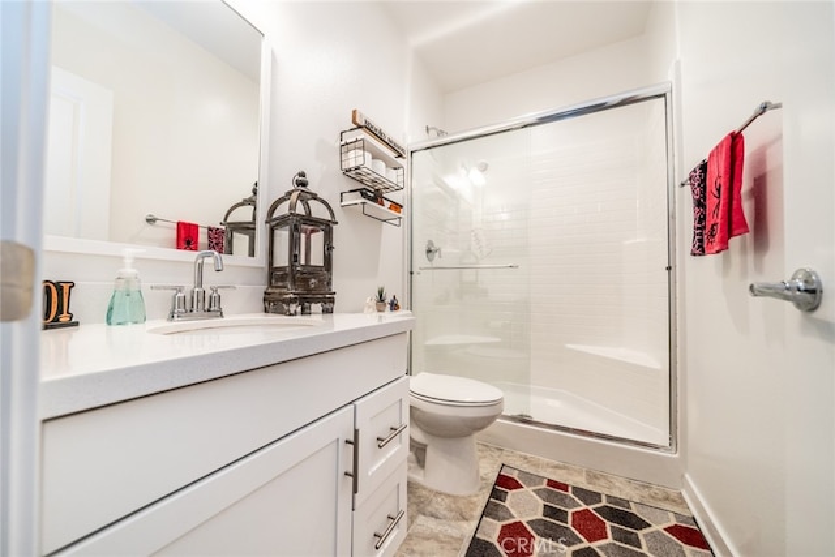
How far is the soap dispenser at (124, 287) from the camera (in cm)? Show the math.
Endpoints: (125, 249), (125, 325)
Real span ≈ 18.4 cm
Apparent span = 325 − 249 = 76 px
Focal length ≈ 320 px
Distance = focal length × real span / apparent span = 320 × 18.4 / 76 = 77.5 cm
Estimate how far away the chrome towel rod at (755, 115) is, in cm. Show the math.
Endpoints: (679, 183), (776, 102)
Real span ≈ 30.3 cm
Apparent span = √((776 − 679)² + (183 − 102)²) = 126 px
Distance = focal length × real span / apparent span = 320 × 30.3 / 126 = 77.0 cm
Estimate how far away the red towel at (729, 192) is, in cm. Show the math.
Endpoints: (729, 133), (726, 250)
Real span ≈ 34.2 cm
Apparent span = √((729 − 726)² + (250 − 133)²) = 117 px
Distance = focal length × real span / apparent span = 320 × 34.2 / 117 = 93.5 cm
